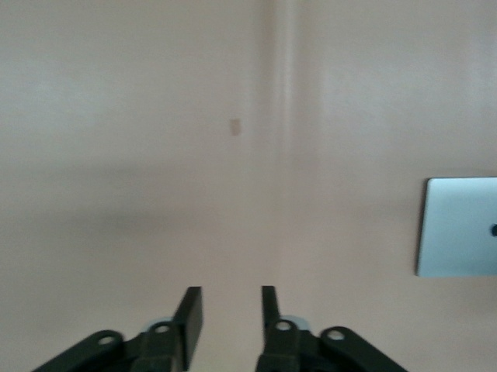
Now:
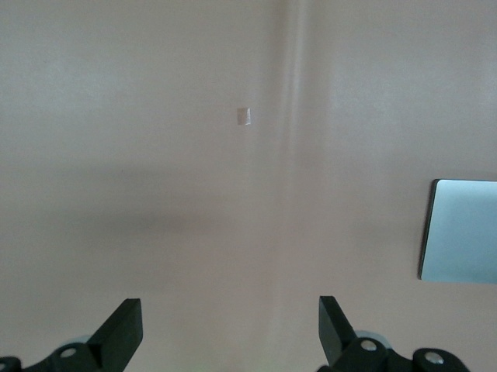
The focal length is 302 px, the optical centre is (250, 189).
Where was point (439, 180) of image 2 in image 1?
[431, 179]
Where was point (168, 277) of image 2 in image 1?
[171, 290]
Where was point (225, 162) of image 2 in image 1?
[221, 173]
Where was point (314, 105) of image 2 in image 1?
[306, 112]
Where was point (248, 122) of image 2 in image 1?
[241, 133]
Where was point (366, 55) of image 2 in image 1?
[355, 61]
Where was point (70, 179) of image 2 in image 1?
[67, 199]
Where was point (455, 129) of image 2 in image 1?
[444, 128]
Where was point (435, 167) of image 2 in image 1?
[426, 167]
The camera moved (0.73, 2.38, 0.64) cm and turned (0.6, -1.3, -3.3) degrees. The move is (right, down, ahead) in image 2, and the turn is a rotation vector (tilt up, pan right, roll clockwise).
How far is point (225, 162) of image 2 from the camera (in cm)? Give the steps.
Same point in image 1: (221, 173)
Lens distortion: small
With the camera's turn undone = (221, 173) rotated by (-0.6, 1.3, 3.3) degrees = (229, 175)
Parallax in y = 175 - 162 = 13 px
Pixels from centre = 175 - 189 = -14 px
Depth = (focal length · move down - pixels from centre · move ahead) / parallax = (302 · 2.38 - (-14) · 0.64) / 13 = (718.76 - (-8.96)) / 13 = 727.72 / 13 = 56.0 cm
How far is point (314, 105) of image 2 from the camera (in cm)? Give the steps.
Same point in image 1: (306, 112)
Lens distortion: small
With the camera's turn undone = (306, 112) rotated by (-0.6, 1.3, 3.3) degrees = (317, 119)
Parallax in y = 119 - 105 = 14 px
Pixels from centre = 119 - 189 = -70 px
Depth = (focal length · move down - pixels from centre · move ahead) / parallax = (302 · 2.38 - (-70) · 0.64) / 14 = (718.76 - (-44.8)) / 14 = 763.56 / 14 = 54.5 cm
